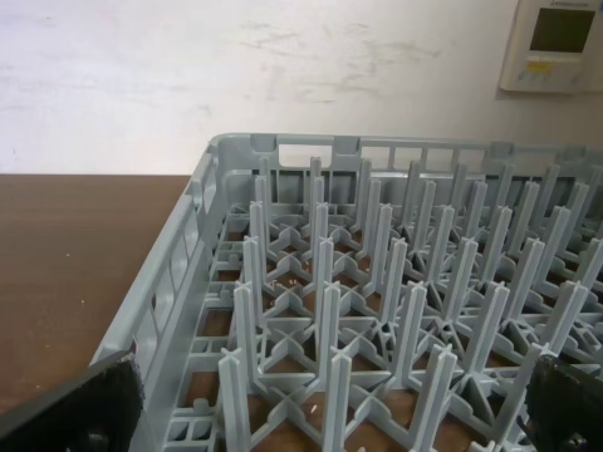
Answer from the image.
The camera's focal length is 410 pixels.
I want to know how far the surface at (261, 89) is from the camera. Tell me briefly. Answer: 56.9 cm.
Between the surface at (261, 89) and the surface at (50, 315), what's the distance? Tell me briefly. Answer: roughly 37.2 cm
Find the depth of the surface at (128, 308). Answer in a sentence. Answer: I'd estimate 20.9 cm.
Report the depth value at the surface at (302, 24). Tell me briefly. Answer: About 53.1 cm.
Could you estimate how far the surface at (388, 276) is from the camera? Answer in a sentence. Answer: The camera is 30.9 cm from the surface at (388, 276).
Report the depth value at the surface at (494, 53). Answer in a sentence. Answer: I'd say 55.7 cm.
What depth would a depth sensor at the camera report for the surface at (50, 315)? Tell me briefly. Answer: Estimated at 36.1 cm.
